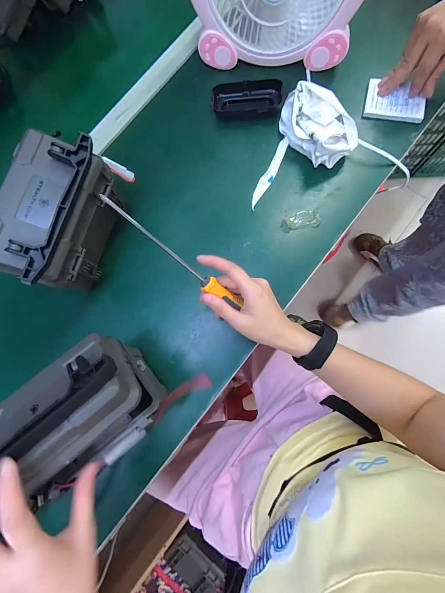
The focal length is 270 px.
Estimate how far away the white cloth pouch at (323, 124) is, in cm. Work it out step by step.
Edges: (297, 82), (352, 151)
Actual size ≈ 13.0 cm
Apparent size = sqrt((352 - 297)^2 + (151 - 82)^2) = 88 px
Distance = focal length * actual size / apparent size = 270 * 13.0 / 88 = 39.9 cm
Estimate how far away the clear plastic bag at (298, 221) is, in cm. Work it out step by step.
Edges: (280, 225), (320, 219)
Actual size ≈ 6.1 cm
Apparent size = sqrt((320 - 280)^2 + (225 - 219)^2) = 40 px
Distance = focal length * actual size / apparent size = 270 * 6.1 / 40 = 41.2 cm
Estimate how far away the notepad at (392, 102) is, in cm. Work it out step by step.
Edges: (365, 97), (425, 106)
Actual size ≈ 9.5 cm
Apparent size = sqrt((425 - 365)^2 + (106 - 97)^2) = 61 px
Distance = focal length * actual size / apparent size = 270 * 9.5 / 61 = 42.0 cm
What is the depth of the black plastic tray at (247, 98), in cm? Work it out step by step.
Edges: (212, 100), (281, 96)
Actual size ≈ 11.2 cm
Apparent size = sqrt((281 - 212)^2 + (100 - 96)^2) = 69 px
Distance = focal length * actual size / apparent size = 270 * 11.2 / 69 = 43.8 cm
